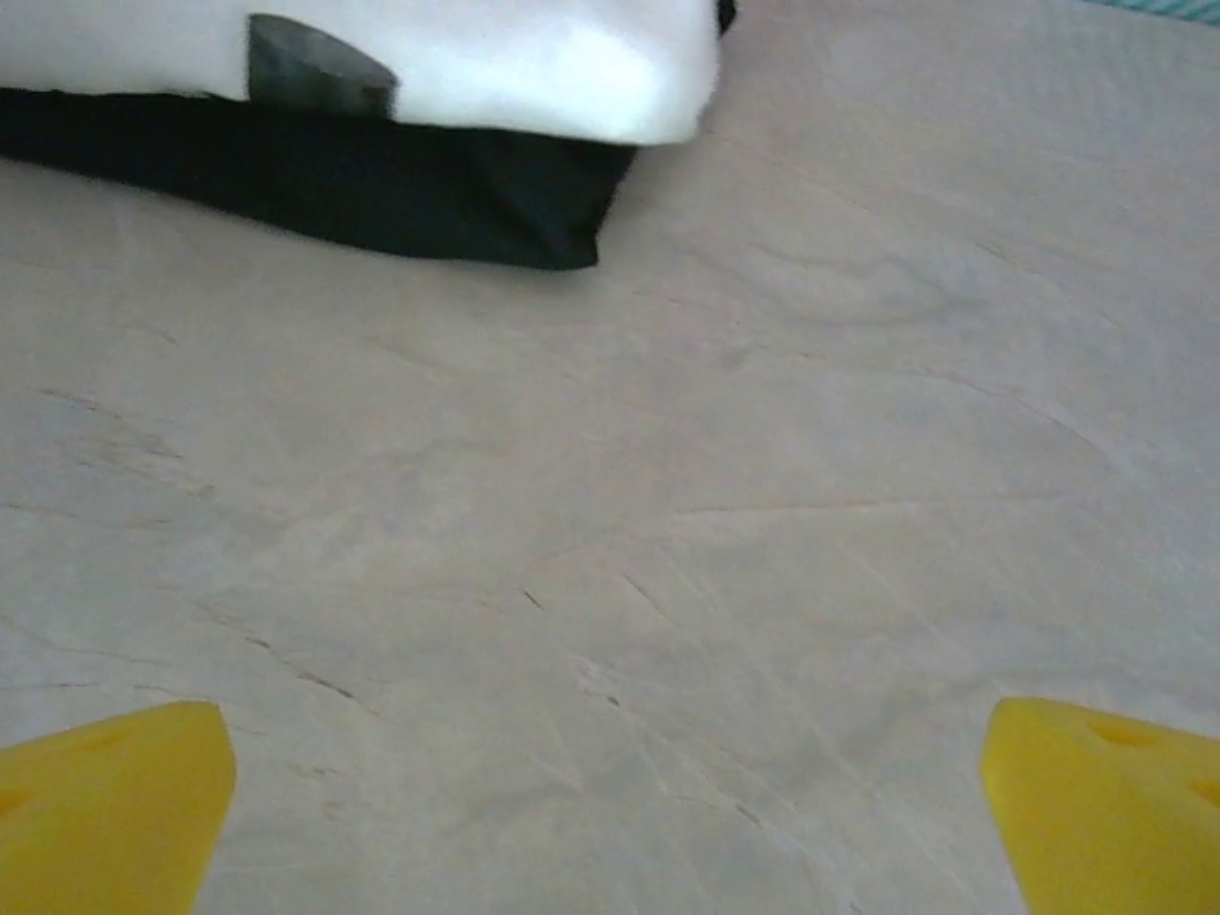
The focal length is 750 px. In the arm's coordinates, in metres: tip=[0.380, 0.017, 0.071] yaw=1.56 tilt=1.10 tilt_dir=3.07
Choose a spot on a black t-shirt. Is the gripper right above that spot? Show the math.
Black t-shirt: pixel (325, 182)
Spot straight below the gripper: (571, 827)
Offset right in the picture ≈ -0.072 m
Offset up in the picture ≈ 0.154 m
Picture right, in the arm's axes = (cos(yaw), sin(yaw)) = (cos(1.56), sin(1.56)) = (0.011, 1.000)
Picture up, in the arm's axes = (-sin(yaw), cos(yaw)) = (-1.000, 0.011)
Move = offset right · picture right + offset up · picture up = -0.072 · (0.011, 1.000) + 0.154 · (-1.000, 0.011) = (-0.155, -0.070) m
Target = tip + move = (0.380, 0.017) + (-0.155, -0.070) = (0.225, -0.053) m
Length of the move = √((-0.155)² + (-0.070)²) = 0.170 m
Lined up (within 0.02 m)? 0.170 ≥ 0.02, so no
